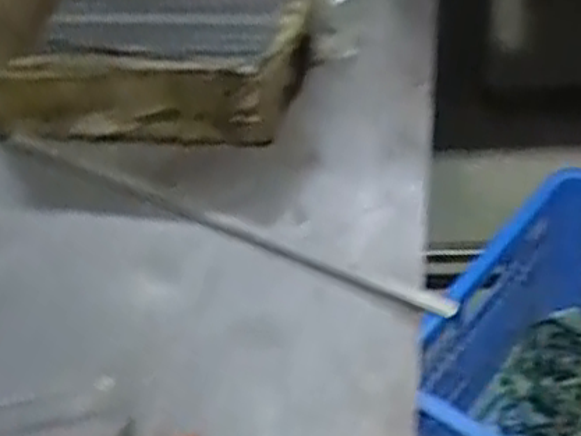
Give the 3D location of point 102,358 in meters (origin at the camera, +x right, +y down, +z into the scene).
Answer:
(-0.107, 0.080, 0.523)

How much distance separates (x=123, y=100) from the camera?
25.19 inches

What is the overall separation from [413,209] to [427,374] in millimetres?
563

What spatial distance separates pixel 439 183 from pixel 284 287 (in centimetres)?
94.5

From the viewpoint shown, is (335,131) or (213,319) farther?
(335,131)

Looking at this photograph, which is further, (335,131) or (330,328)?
(335,131)

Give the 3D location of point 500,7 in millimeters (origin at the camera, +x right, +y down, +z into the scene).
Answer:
(375, -375, 1603)

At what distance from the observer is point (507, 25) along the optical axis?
166.1cm

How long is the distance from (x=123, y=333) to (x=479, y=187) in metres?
1.040

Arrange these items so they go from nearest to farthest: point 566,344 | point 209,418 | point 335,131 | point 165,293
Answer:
point 209,418 → point 165,293 → point 335,131 → point 566,344

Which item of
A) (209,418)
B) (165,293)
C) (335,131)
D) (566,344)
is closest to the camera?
(209,418)

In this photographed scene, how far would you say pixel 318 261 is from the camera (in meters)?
0.585

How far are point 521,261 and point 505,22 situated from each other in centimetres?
64.2

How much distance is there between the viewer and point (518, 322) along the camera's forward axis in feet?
4.124

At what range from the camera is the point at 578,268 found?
3.884ft

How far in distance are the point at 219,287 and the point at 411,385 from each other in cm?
13.9

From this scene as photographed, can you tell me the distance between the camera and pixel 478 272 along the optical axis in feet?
4.191

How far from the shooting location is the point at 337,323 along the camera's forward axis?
1.829 ft

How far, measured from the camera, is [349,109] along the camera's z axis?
65.8 centimetres

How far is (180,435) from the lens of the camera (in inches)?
19.70

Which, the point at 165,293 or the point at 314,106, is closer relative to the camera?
the point at 165,293

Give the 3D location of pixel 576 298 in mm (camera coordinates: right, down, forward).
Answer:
(393, 111, 1226)

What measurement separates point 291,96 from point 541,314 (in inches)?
27.64
